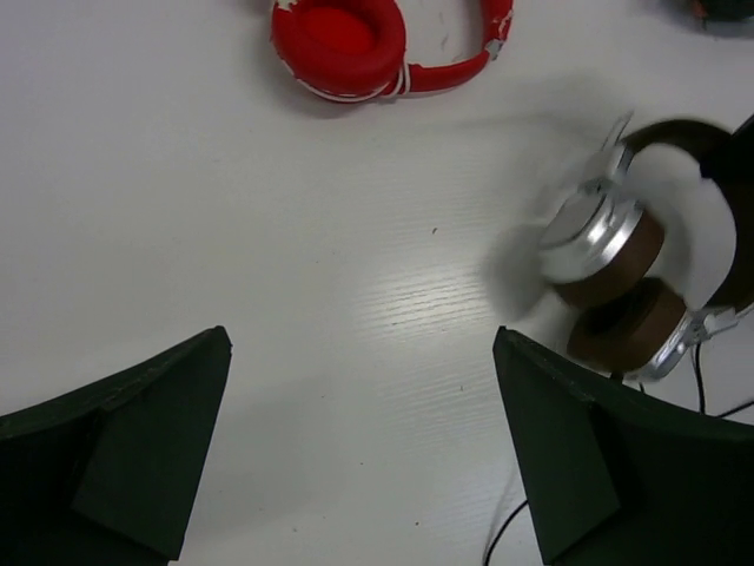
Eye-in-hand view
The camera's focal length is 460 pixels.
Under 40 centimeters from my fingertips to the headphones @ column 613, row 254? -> Yes.
